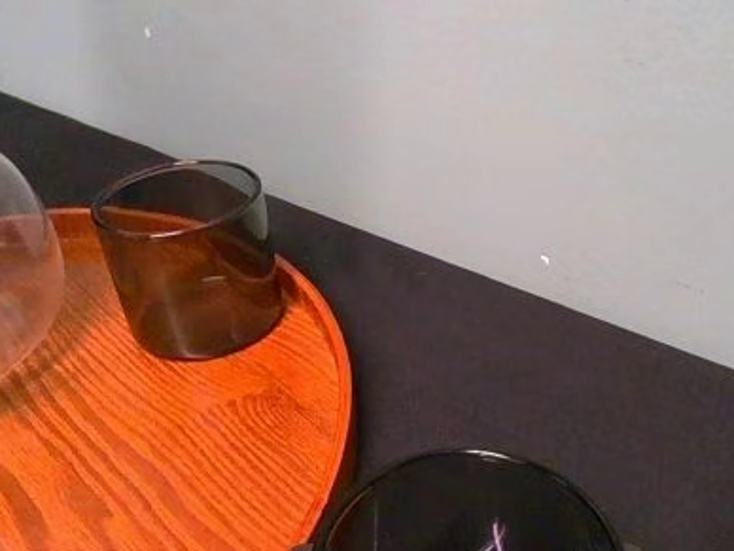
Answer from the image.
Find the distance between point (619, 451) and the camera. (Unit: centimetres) Around 27.1 centimetres
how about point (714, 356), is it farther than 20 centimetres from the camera Yep
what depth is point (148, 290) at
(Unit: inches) Around 12.8 inches
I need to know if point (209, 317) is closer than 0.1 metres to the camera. Nope
